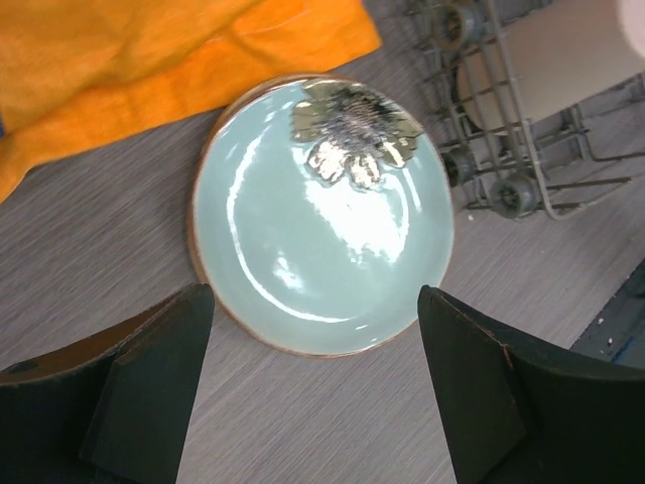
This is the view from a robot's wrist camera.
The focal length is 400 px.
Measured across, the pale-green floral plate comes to 19.7 centimeters.
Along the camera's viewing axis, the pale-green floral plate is 29.1 centimeters out.
